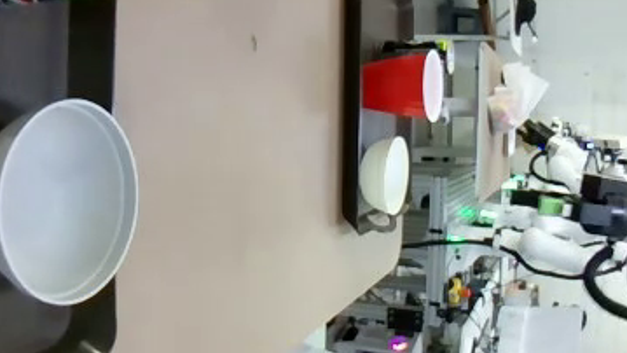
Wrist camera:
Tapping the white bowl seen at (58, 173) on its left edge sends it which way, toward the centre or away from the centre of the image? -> Toward the centre
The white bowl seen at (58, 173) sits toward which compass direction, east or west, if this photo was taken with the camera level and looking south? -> East
